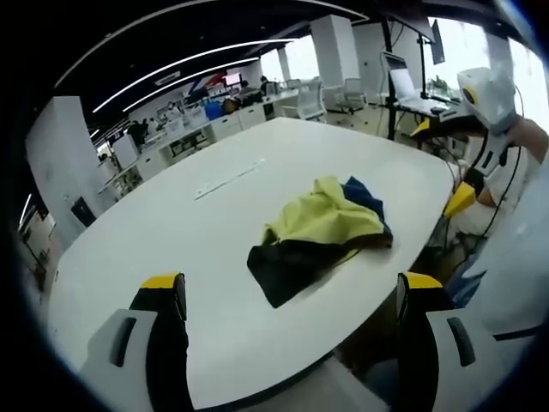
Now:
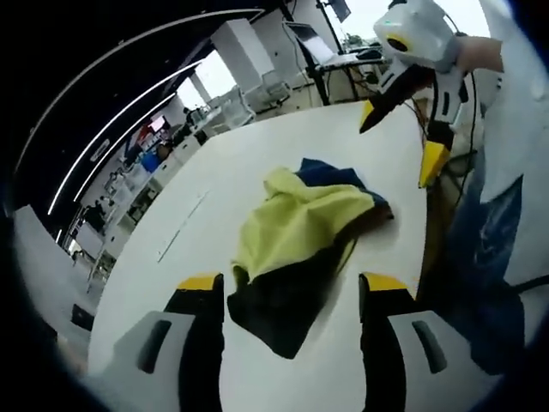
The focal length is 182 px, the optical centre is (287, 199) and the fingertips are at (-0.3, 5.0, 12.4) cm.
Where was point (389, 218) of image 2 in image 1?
[388, 246]
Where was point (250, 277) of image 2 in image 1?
[280, 238]
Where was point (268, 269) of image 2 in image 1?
[295, 238]
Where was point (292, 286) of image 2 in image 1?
[305, 257]
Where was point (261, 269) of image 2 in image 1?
[290, 236]
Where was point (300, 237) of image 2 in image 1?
[325, 229]
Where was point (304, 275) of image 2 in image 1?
[315, 255]
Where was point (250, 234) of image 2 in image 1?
[290, 212]
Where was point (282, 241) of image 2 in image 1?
[312, 226]
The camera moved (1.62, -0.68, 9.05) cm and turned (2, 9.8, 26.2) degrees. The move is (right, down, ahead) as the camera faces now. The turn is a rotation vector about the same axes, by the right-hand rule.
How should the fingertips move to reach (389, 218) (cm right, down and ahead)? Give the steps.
Match in image 1: (388, 246)
Lens distortion: too large to triangulate
Depth: about 20.7 cm
Right of the camera: about 13.2 cm
Down from the camera: about 2.5 cm
From the fingertips = (right, down, depth) - fingertips = (13.2, 2.5, 20.7) - (-0.3, 5.0, 12.4) = (13.5, -2.5, 8.3) cm
Would closing now pinch that exact spot? no
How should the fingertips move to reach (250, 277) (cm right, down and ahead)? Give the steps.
Match in image 1: (280, 238)
Lens distortion: too large to triangulate
Depth: about 18.9 cm
Right of the camera: about -4.1 cm
Down from the camera: about 8.9 cm
From the fingertips = (right, down, depth) - fingertips = (-4.1, 8.9, 18.9) - (-0.3, 5.0, 12.4) = (-3.8, 3.9, 6.5) cm
Would closing now pinch that exact spot? no
